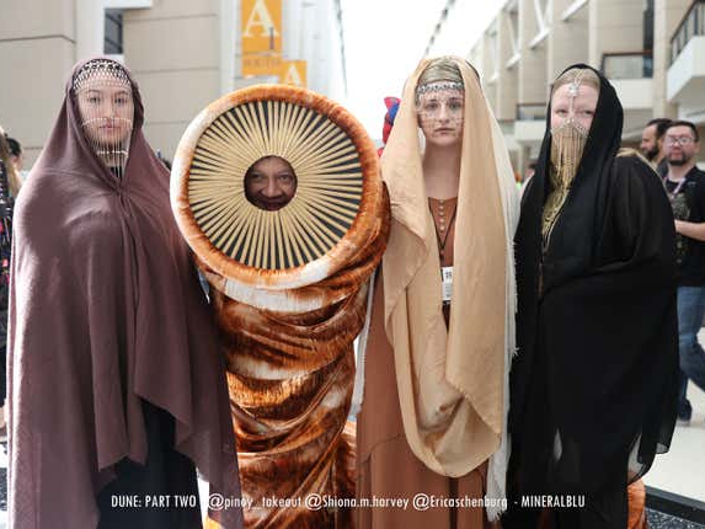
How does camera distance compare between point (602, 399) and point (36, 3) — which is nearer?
point (602, 399)

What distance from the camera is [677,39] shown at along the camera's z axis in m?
12.5

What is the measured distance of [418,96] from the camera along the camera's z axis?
1891 millimetres

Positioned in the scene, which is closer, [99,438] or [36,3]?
[99,438]

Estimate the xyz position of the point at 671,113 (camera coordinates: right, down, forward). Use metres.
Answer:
(7.25, -3.43, 13.96)

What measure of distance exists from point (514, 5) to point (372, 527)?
2876cm

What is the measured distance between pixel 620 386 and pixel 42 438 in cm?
166

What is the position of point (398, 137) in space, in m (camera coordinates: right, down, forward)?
(0.14, -0.39, 1.88)

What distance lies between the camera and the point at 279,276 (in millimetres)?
1572

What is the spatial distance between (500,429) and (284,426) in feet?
2.13

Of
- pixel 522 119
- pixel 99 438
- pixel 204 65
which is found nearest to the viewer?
pixel 99 438

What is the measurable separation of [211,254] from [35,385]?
0.61m

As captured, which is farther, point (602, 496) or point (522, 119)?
point (522, 119)

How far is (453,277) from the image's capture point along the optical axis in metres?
1.84

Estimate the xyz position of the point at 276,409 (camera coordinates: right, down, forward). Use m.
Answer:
(-0.23, 0.43, 1.84)

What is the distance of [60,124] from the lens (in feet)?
5.91

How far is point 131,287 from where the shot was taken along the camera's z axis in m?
1.69

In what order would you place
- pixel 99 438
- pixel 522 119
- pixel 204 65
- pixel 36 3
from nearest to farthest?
pixel 99 438
pixel 36 3
pixel 204 65
pixel 522 119

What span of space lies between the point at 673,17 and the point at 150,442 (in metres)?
15.5

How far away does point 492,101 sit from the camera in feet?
109

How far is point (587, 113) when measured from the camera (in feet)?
6.32

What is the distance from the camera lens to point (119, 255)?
1.70m

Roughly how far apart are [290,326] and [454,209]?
25.4 inches
